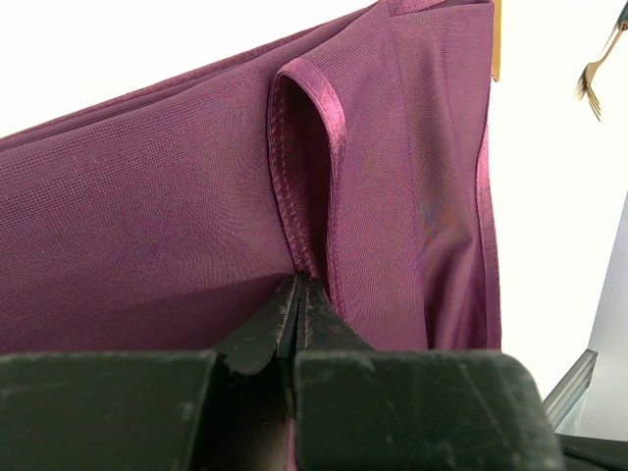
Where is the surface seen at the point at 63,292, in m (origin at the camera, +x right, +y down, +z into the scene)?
(-0.066, 0.014, 0.099)

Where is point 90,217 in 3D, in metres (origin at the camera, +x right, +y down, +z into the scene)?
(-0.059, -0.006, 0.099)

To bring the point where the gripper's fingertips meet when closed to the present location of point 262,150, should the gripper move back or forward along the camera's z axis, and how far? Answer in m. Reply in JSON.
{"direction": "back", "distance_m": 0.022}

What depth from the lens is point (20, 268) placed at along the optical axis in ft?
0.301

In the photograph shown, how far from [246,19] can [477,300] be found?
20.8cm

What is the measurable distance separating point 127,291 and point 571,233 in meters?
0.429

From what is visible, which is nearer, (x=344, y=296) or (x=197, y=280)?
(x=197, y=280)

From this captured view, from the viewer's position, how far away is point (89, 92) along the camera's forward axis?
94mm

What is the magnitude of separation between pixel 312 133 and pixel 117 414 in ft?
0.382

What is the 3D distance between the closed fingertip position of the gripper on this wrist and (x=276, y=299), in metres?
0.036

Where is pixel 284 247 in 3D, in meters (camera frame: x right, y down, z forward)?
(-0.012, 0.002, 0.140)

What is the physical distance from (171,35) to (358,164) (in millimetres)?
79

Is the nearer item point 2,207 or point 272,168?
point 2,207

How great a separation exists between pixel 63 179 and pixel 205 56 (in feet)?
0.168

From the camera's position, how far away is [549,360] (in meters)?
0.461

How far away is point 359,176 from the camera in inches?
6.05

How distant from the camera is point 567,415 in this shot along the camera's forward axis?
0.616 meters

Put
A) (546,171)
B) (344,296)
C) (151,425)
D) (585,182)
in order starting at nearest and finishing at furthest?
1. (151,425)
2. (344,296)
3. (546,171)
4. (585,182)

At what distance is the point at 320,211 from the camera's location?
14.3 cm

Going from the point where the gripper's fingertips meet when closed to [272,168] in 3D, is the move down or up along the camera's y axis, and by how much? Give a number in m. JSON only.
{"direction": "up", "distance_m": 0.041}

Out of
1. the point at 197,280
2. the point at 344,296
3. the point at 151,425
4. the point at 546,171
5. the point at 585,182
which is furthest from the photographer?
the point at 585,182

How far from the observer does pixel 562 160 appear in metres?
0.325

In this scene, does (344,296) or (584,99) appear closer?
(344,296)

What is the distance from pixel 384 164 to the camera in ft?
0.533

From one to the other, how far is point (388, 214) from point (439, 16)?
0.092m

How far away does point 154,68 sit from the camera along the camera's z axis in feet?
0.334

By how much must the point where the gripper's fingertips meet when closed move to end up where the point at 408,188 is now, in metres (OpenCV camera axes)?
(0.048, -0.040, 0.028)
